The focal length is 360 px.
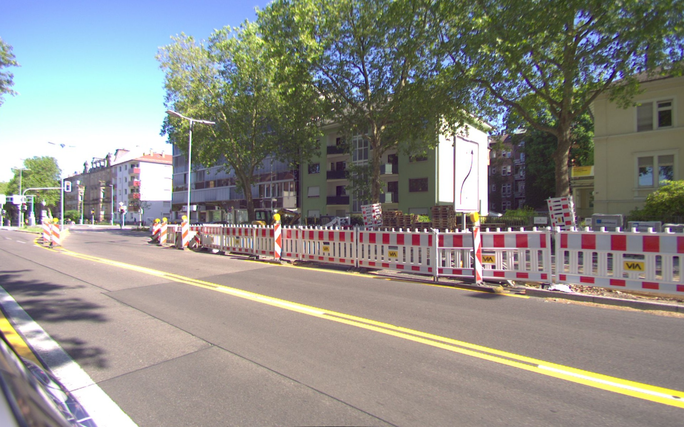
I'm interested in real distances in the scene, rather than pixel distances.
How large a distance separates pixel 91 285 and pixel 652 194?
29449mm

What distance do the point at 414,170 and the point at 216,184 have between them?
34151 mm

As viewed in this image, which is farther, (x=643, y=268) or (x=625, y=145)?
(x=625, y=145)

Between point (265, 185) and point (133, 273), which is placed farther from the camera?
point (265, 185)

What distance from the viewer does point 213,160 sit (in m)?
40.2

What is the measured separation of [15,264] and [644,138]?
108ft

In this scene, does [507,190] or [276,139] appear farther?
[507,190]

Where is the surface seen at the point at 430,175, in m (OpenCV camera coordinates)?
(8.55, -3.29, 32.52)

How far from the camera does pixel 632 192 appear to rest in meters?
23.1

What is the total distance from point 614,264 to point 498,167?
228 ft

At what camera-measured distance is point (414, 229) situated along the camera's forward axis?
894 inches

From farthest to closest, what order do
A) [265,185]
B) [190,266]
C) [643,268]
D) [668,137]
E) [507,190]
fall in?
[507,190] > [265,185] > [668,137] > [643,268] > [190,266]

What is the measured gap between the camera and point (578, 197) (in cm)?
6112

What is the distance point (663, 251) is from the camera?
543 centimetres

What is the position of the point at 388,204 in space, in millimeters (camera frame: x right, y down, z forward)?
(5094, -786, 35071)

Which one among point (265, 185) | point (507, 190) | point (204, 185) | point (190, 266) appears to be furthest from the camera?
point (507, 190)

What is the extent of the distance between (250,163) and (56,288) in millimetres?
34356

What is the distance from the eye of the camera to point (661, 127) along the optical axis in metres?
22.5

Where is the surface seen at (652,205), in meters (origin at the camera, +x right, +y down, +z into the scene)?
(20.05, -0.42, 22.56)

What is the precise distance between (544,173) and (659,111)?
43.6m

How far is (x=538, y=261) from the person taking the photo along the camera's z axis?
16.7 metres

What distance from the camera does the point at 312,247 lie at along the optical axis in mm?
22943

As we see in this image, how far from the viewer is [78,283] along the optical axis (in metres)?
8.06
